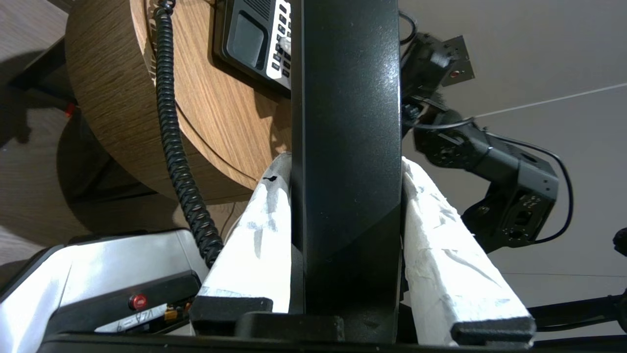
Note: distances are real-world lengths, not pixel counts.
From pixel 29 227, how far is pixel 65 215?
0.08 metres

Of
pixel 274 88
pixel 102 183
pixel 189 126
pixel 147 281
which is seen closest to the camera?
pixel 189 126

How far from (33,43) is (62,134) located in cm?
23.5

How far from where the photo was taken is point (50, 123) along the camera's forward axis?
0.80 metres

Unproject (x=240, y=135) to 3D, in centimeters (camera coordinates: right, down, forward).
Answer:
(-9.8, -6.1, 42.8)

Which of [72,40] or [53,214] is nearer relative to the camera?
[72,40]

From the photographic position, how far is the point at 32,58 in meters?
0.81

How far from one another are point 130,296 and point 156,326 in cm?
8.7

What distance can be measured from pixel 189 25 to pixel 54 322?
20.20 inches

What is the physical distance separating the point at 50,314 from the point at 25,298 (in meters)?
0.04

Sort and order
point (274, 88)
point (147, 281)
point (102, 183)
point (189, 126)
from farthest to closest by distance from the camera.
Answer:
1. point (102, 183)
2. point (147, 281)
3. point (274, 88)
4. point (189, 126)

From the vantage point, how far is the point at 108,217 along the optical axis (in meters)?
0.88

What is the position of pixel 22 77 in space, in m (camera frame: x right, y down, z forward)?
(-0.665, -0.235, 0.726)

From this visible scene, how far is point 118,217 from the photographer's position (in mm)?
893

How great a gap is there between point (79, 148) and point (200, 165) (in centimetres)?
69.4

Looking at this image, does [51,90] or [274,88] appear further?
[51,90]

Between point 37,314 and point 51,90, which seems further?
point 51,90

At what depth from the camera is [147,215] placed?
0.97m

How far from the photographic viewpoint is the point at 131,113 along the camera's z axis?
0.36 meters

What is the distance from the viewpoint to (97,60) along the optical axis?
36.5 cm

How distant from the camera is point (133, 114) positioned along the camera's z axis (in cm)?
36.4

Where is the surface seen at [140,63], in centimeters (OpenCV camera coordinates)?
(-17.8, -12.0, 32.7)

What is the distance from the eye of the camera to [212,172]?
1.267 ft
